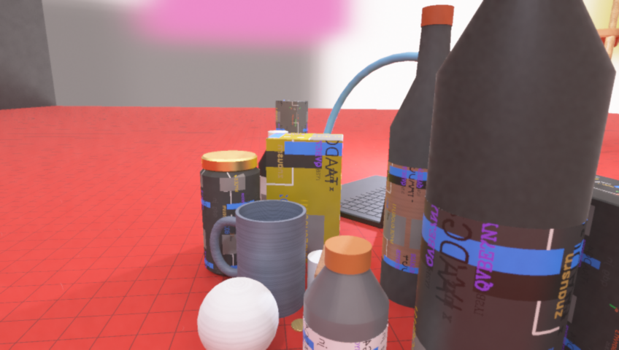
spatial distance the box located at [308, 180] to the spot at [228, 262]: 0.137 metres.
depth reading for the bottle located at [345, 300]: 0.218 metres.
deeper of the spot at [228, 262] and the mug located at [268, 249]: The spot at [228, 262].
